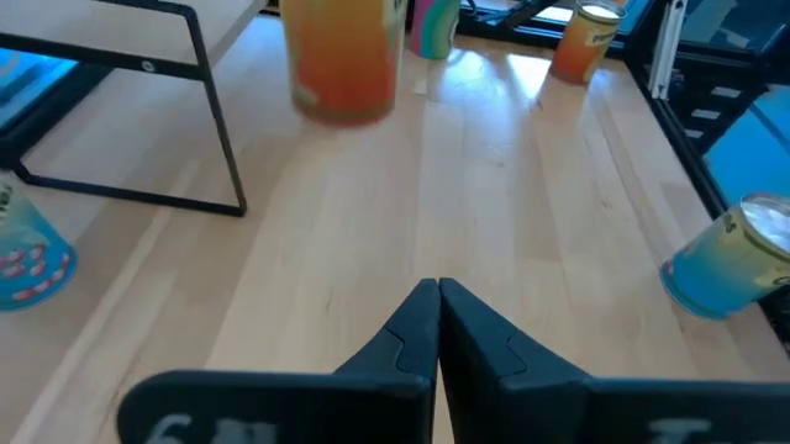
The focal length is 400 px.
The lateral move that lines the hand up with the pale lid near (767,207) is 11 in right.
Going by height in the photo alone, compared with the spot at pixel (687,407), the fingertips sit higher.
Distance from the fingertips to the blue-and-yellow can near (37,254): 12 in.
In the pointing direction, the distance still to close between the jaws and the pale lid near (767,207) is 8 in.
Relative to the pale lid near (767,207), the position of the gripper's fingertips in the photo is lower.
